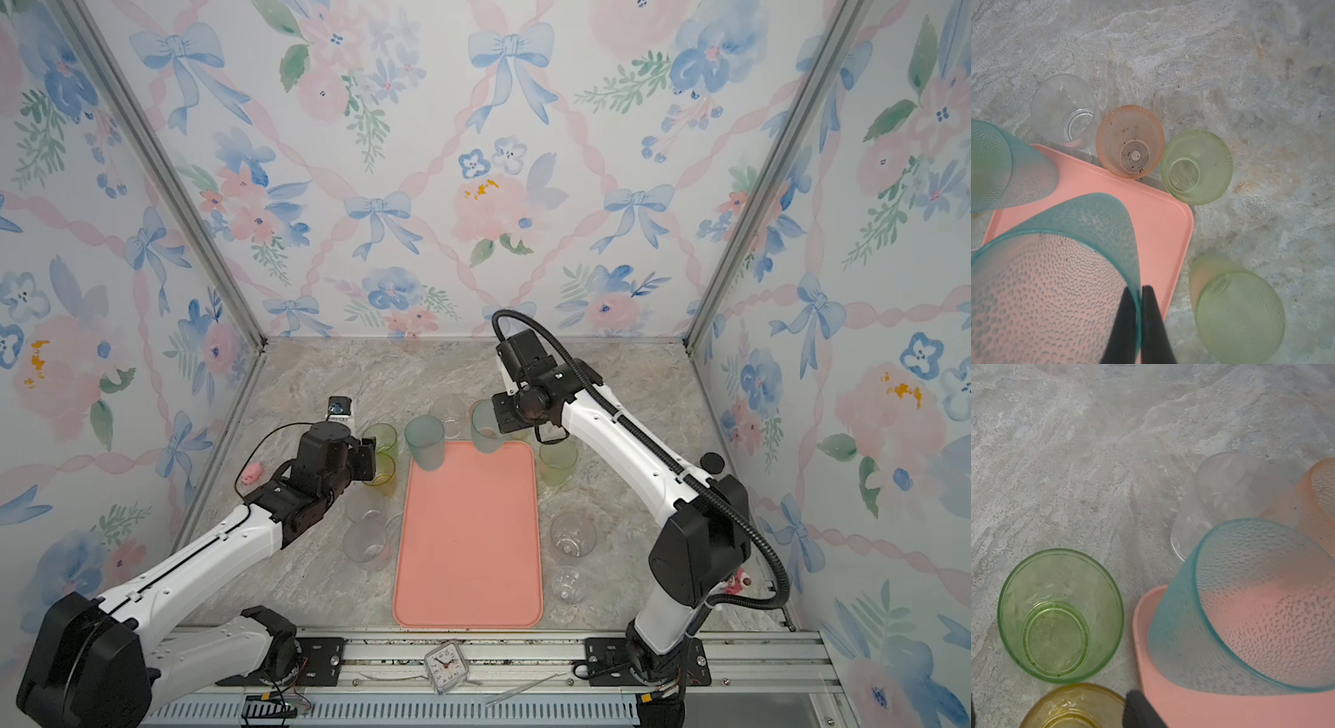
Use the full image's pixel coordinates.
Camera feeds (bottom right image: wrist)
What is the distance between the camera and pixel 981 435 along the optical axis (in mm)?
306

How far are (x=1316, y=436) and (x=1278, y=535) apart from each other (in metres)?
0.300

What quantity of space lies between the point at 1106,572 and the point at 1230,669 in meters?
0.079

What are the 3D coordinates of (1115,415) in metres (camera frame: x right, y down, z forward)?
(-0.045, -0.147, 0.374)

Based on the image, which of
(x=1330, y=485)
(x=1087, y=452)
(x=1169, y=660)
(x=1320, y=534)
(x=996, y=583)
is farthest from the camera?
(x=1087, y=452)

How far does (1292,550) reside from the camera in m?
0.195

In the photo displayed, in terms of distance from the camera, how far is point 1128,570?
291 mm

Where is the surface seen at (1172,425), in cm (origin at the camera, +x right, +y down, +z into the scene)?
(2.0, -13.3, 39.0)

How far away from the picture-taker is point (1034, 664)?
22.8 centimetres

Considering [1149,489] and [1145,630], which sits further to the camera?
[1149,489]

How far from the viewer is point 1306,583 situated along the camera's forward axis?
0.190m

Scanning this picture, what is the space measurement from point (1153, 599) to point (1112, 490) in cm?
11.3

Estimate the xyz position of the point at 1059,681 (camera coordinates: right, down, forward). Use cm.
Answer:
(-4.8, 6.7, 16.2)

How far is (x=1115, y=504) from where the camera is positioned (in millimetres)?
318

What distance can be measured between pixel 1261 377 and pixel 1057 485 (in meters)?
0.327

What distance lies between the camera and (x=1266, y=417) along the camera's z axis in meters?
0.439

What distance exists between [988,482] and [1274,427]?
34.4 cm

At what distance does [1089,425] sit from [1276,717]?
301 mm

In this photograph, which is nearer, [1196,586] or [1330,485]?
[1196,586]

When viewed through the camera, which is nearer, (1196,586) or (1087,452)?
(1196,586)

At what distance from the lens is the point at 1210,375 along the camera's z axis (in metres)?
0.453

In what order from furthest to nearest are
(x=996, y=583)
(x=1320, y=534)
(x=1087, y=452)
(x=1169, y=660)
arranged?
(x=1087, y=452), (x=1320, y=534), (x=996, y=583), (x=1169, y=660)

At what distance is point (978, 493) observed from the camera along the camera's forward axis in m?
0.275
